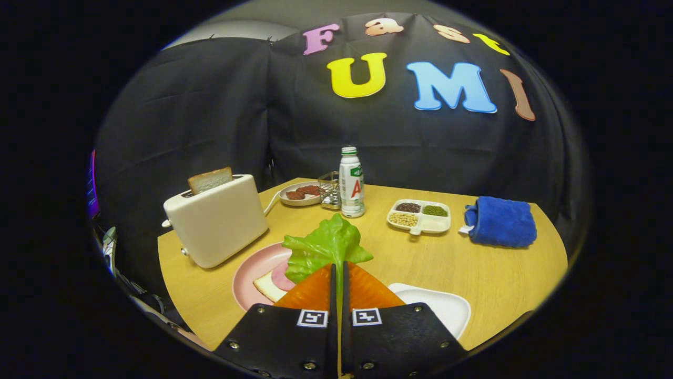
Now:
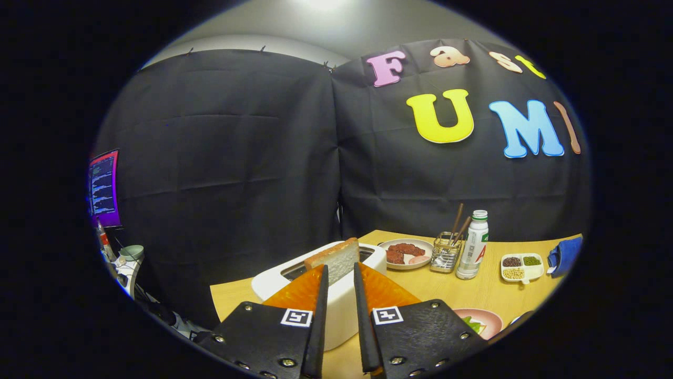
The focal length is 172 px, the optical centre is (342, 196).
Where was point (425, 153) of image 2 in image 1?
[339, 107]
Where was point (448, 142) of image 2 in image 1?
[358, 96]
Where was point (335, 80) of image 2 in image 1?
[272, 52]
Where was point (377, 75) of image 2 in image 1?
[307, 45]
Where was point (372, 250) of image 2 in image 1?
[240, 177]
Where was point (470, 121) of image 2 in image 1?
[382, 79]
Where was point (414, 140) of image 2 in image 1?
[330, 97]
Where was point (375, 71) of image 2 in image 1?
[307, 42]
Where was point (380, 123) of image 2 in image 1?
[302, 84]
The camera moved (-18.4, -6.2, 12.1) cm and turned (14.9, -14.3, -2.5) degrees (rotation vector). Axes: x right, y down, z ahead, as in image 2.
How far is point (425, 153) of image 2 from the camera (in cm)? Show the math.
Same point in image 1: (339, 107)
Lens distortion: too large to triangulate
Estimated depth ≈ 67.3 cm
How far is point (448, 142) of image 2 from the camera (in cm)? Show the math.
Same point in image 1: (358, 96)
Lens distortion: too large to triangulate
Estimated depth ≈ 59.2 cm
